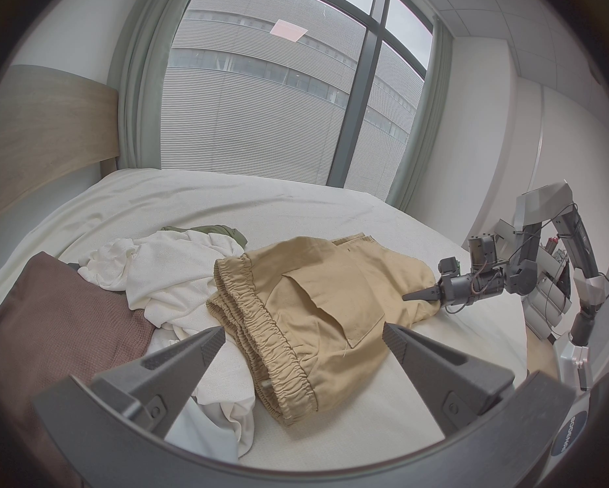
Question: What's the depth of the spot at (397, 256) in this frame? Give it in centimetres. Digits only.
Answer: 42.3

Question: depth from camera for the spot at (401, 252)
Give it in centimetres. Digits only.
Answer: 49.7

Question: The spot at (352, 90) — depth? Give it in centimetres. Digits only.
Answer: 108.1

